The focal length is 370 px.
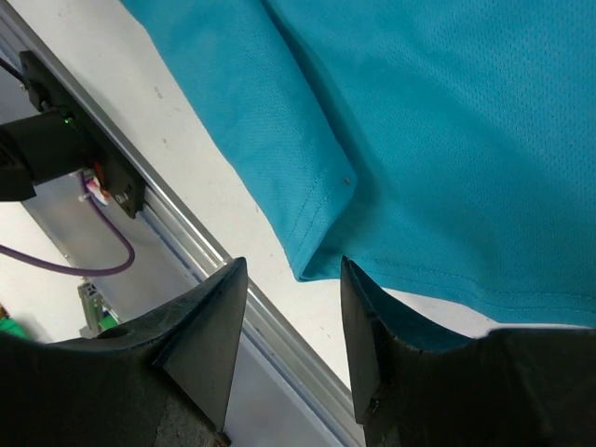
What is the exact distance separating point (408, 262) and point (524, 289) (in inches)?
2.12

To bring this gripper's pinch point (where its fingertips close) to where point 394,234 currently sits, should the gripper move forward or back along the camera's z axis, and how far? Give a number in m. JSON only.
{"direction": "forward", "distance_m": 0.040}

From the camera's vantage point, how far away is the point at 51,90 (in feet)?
1.220

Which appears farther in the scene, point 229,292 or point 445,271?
point 445,271

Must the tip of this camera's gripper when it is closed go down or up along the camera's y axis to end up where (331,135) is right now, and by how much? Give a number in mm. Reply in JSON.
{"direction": "up", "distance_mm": 60}

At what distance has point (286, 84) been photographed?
17.1 centimetres

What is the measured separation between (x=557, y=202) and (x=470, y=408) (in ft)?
0.400

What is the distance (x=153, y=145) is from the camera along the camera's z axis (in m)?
0.313

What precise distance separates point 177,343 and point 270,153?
0.137m

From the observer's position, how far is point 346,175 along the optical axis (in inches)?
7.02

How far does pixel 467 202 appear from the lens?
0.510ft

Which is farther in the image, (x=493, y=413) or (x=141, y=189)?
(x=141, y=189)

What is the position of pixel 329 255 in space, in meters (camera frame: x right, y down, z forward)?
(0.014, 0.021, 0.222)

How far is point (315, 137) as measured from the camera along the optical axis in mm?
175

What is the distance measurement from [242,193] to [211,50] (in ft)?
0.331

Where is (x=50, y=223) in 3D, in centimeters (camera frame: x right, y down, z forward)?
(-50.8, 0.5, 72.1)

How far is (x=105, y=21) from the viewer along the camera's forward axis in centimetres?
27.0

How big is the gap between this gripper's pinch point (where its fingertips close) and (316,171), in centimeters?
5.4

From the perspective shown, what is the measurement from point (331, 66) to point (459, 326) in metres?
0.146

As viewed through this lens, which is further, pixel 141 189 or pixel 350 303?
pixel 141 189

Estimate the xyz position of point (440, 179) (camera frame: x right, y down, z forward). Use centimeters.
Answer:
(5.8, -1.8, 15.9)

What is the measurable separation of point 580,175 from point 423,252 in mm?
76

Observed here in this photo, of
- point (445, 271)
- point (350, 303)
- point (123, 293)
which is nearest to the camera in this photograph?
point (350, 303)

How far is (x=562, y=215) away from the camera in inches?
5.24

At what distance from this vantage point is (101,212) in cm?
46.9

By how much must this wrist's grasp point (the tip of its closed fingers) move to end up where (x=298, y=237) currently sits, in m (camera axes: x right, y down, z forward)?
(0.001, -0.010, 0.056)

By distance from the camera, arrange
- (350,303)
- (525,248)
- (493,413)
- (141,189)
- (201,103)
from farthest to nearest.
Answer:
(141,189)
(201,103)
(525,248)
(350,303)
(493,413)
